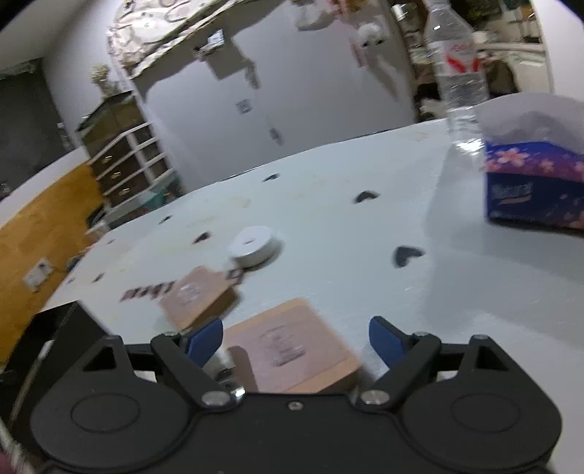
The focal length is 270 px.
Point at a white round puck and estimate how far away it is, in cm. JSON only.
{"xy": [253, 245], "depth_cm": 26.2}
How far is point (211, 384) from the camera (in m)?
0.060
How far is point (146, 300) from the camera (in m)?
0.289
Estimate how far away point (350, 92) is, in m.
0.881
